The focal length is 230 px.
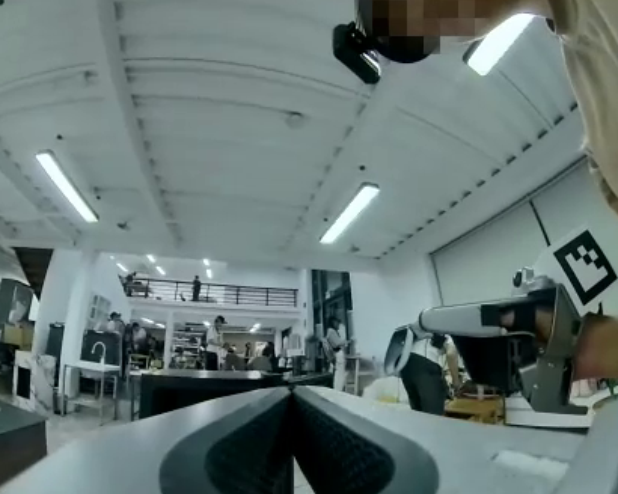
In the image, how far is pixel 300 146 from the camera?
6.593ft

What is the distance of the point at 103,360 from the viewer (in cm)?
223.1

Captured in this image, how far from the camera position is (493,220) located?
2.550 meters

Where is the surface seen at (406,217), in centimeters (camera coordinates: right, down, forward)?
(139.8, -43.5, 317.0)

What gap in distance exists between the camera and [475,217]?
8.655ft

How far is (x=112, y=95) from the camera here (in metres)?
1.110

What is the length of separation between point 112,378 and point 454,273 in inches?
208.39

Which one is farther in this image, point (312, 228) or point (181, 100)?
point (312, 228)

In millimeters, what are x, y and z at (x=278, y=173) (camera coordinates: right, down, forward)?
(-313, -762, 2302)

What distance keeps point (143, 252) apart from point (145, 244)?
128mm

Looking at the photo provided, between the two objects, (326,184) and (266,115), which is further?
(326,184)

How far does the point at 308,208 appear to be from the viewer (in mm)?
2872

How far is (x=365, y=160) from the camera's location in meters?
2.191

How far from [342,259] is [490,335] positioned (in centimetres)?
409.2

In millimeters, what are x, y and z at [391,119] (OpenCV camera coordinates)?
(696, -1079, 1767)

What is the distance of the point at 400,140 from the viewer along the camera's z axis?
1.968 metres

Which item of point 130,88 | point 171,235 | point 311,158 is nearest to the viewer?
point 130,88

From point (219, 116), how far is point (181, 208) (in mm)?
1468

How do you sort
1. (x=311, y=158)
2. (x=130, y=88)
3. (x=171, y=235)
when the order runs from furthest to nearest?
1. (x=171, y=235)
2. (x=311, y=158)
3. (x=130, y=88)

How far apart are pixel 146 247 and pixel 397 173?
12.338 feet

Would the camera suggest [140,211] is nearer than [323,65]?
No

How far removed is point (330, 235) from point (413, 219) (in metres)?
1.359

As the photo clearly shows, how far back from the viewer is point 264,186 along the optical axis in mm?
2454
